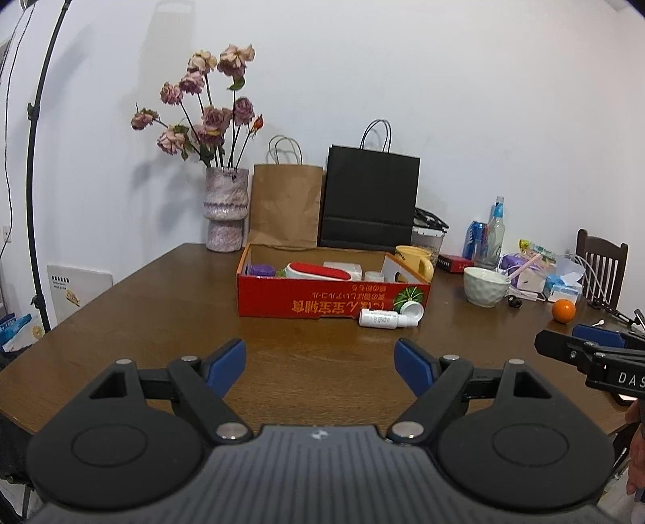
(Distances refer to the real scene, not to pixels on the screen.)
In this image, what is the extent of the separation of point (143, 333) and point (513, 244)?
3.746ft

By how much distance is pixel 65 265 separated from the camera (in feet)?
3.06

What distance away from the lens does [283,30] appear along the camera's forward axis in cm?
73.3

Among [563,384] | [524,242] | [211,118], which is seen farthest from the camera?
[524,242]

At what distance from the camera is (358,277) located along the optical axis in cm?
63.2

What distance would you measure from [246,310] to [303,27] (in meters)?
0.88

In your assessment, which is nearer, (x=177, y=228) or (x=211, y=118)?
(x=211, y=118)

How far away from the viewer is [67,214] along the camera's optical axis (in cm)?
87.5

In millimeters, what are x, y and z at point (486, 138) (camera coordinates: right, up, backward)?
(558, 443, -841)

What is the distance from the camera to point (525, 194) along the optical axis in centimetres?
89.6

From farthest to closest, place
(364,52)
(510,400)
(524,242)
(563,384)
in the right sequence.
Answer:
1. (524,242)
2. (364,52)
3. (563,384)
4. (510,400)

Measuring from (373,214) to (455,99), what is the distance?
0.50 metres

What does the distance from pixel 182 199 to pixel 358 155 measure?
0.57 metres

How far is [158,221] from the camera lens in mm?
906

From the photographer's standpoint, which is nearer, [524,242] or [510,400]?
[510,400]

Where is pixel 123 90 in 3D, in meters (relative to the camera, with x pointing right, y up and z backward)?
(-0.704, 0.634, -0.759)

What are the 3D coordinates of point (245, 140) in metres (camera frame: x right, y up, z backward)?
(-0.229, 0.387, -0.831)

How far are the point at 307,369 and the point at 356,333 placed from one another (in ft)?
0.41

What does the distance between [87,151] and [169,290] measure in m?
0.81

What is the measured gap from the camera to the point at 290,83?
79.1 centimetres

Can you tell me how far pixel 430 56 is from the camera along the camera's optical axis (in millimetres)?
760

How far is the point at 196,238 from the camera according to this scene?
92.6cm

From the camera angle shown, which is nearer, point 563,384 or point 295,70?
point 563,384
